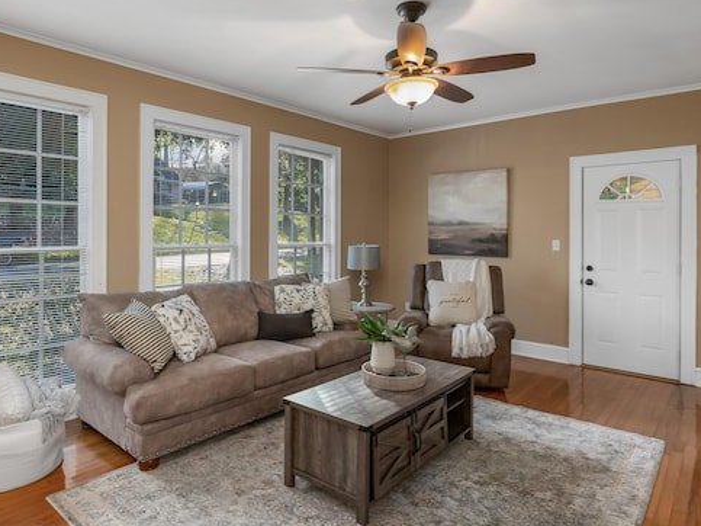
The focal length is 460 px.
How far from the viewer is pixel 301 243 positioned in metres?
5.18

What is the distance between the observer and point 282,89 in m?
4.28

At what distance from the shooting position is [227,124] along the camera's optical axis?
14.0ft

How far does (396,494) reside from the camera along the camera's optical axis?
2.39m

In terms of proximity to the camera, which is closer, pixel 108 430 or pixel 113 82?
pixel 108 430

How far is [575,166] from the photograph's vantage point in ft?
16.0

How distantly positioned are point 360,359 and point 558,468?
1747mm

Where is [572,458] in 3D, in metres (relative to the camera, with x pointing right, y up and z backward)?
(1.32, -1.17, -2.84)

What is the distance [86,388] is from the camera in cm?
303

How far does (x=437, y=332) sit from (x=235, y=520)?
8.13ft

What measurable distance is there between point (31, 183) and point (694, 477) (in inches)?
178

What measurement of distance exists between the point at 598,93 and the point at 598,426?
120 inches

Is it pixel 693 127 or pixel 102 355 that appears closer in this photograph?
pixel 102 355

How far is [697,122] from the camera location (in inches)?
168

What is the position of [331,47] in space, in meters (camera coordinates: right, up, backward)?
(-0.14, 1.55, -3.32)

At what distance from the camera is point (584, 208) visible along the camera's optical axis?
4.86m

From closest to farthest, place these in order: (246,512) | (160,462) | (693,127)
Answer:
(246,512) → (160,462) → (693,127)

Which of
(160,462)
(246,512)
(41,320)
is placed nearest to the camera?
(246,512)

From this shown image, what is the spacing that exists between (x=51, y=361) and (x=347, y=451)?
2.37 metres

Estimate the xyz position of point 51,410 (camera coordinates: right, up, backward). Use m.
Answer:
(-1.70, -0.83, -2.57)

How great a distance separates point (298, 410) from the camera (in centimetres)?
239

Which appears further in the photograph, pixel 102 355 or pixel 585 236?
pixel 585 236

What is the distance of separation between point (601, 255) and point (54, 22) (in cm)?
502
